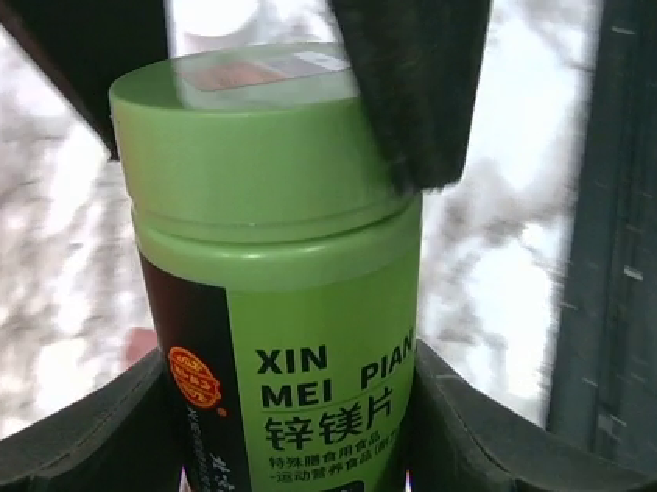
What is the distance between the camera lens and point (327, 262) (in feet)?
0.279

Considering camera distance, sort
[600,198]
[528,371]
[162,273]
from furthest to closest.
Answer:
[600,198] → [528,371] → [162,273]

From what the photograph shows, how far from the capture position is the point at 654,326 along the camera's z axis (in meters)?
0.327

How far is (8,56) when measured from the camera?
0.401m

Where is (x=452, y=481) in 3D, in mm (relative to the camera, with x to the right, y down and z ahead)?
(18, 34, 87)

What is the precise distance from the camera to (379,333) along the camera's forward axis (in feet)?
0.317

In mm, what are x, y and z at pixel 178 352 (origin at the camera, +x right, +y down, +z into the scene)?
(-25, 18, 99)

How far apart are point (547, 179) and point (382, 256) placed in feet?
0.964

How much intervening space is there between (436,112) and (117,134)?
0.045 metres

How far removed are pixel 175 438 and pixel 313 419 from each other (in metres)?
0.040

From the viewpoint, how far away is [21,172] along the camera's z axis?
0.373 metres

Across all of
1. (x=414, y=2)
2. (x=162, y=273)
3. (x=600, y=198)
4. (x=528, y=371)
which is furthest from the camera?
(x=600, y=198)

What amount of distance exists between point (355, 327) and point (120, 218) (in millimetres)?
297

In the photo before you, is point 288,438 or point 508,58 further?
point 508,58

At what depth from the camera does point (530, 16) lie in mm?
392

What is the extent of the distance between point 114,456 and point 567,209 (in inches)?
12.36

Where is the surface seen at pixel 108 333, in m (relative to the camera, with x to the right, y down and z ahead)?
(-0.123, 0.049, 0.338)

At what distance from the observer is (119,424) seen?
9.3cm

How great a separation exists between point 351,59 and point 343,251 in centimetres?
2.6

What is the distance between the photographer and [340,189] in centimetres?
8.1

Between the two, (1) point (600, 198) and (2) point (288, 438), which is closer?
(2) point (288, 438)

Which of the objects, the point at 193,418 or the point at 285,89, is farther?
the point at 193,418

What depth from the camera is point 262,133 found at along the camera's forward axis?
7.6cm
